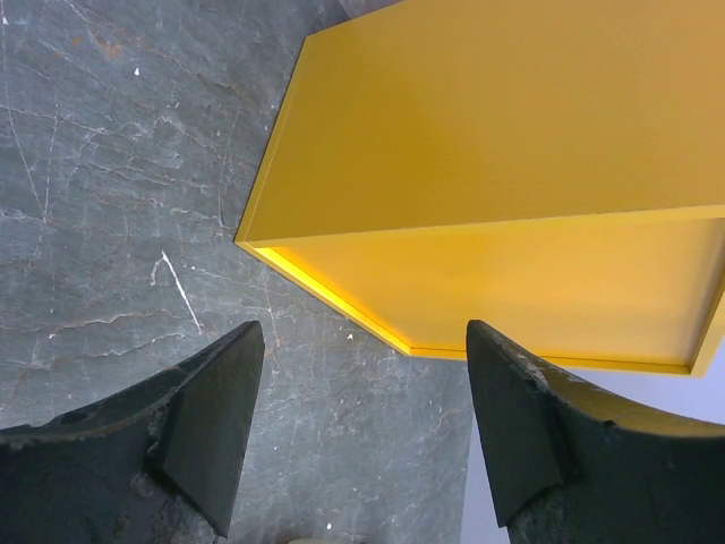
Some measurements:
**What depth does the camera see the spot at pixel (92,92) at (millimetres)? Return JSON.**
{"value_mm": 271}

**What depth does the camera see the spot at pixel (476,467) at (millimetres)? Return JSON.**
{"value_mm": 875}

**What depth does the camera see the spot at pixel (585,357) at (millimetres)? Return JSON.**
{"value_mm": 502}

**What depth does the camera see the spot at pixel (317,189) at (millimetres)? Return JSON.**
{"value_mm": 342}

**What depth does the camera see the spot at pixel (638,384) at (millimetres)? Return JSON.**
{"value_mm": 814}

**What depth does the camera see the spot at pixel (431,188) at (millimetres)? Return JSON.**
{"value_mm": 287}

